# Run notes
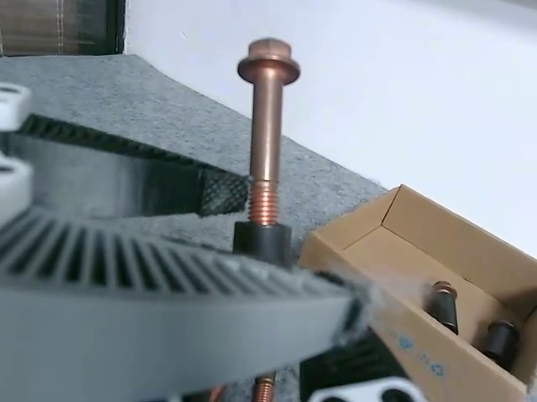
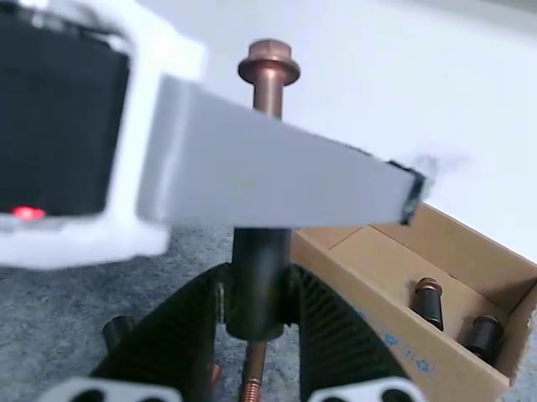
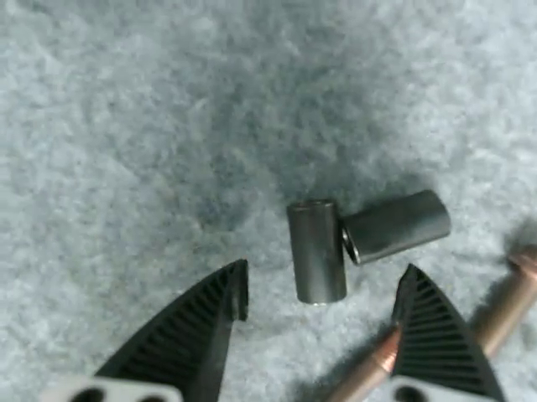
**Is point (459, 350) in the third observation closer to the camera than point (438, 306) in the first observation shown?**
yes

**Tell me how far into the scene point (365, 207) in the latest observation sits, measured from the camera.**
14.0 cm

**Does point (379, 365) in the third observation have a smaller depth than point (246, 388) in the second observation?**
yes

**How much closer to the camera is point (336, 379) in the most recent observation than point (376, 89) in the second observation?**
29.4 cm

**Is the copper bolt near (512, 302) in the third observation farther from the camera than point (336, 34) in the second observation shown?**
no

